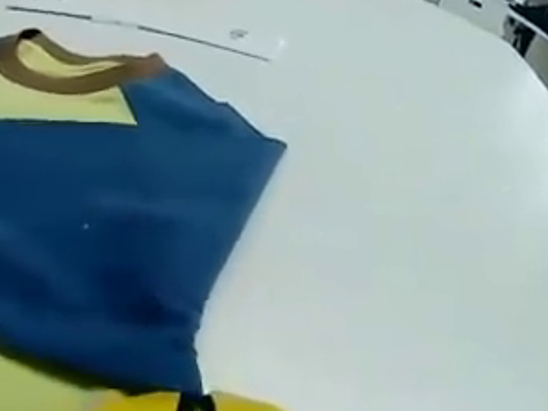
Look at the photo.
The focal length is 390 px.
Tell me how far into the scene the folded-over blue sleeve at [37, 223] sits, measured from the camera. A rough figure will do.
14 centimetres

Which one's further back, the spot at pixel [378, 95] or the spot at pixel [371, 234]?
the spot at pixel [378, 95]

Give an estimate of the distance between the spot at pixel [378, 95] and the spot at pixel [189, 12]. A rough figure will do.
20 centimetres

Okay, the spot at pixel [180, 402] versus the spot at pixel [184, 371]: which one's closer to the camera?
the spot at pixel [180, 402]

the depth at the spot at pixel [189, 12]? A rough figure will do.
35 centimetres

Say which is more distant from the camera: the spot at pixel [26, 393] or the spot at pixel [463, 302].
the spot at pixel [463, 302]

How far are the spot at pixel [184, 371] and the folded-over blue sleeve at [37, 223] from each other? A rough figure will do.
9 centimetres

